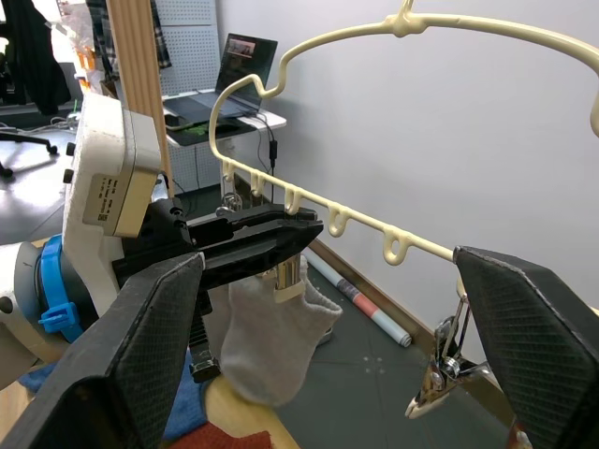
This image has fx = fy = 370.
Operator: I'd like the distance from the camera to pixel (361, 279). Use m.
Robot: 1.292m.
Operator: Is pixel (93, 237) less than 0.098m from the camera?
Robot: No.
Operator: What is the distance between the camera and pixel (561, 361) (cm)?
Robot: 6.4cm.
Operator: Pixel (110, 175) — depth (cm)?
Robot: 12.2cm.
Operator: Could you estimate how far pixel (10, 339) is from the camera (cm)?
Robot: 15.8cm.
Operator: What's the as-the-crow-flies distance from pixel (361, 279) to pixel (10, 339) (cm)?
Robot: 119.5cm.
